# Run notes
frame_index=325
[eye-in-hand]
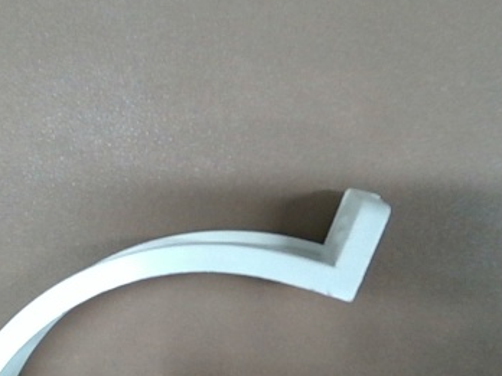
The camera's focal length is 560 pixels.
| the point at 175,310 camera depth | 16.3 centimetres |
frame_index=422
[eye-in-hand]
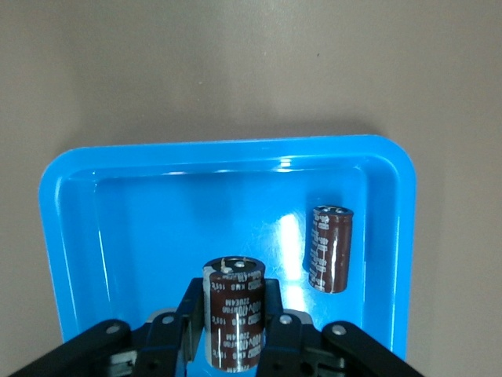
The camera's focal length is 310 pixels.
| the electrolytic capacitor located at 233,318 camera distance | 13.4 centimetres |
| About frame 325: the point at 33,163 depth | 16.3 centimetres |
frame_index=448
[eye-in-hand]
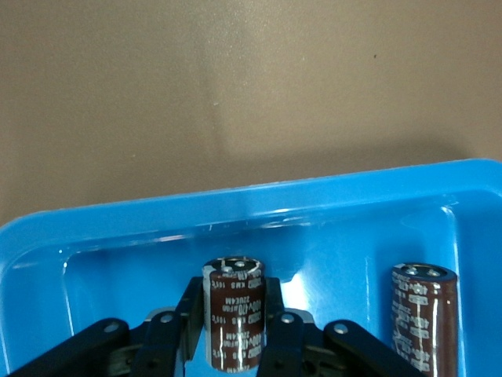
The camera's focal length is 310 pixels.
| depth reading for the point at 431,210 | 16.8 centimetres |
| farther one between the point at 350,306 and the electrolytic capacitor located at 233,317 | the point at 350,306 |
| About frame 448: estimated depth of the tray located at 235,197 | 12.5 centimetres |
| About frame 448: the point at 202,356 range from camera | 16.3 centimetres |
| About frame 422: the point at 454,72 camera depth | 22.9 centimetres |
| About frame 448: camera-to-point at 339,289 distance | 16.7 centimetres |
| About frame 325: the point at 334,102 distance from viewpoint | 16.4 centimetres |
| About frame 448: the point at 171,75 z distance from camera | 15.5 centimetres |
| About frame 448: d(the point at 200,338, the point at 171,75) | 13.8 centimetres |
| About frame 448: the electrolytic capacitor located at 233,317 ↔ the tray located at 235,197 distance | 5.5 centimetres |
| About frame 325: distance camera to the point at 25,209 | 16.3 centimetres |
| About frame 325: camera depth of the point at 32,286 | 16.3 centimetres |
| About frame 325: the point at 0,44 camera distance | 16.3 centimetres |
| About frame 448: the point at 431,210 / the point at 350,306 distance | 7.0 centimetres |
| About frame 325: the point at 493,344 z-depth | 16.3 centimetres |
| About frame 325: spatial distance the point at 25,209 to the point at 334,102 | 9.6 centimetres |
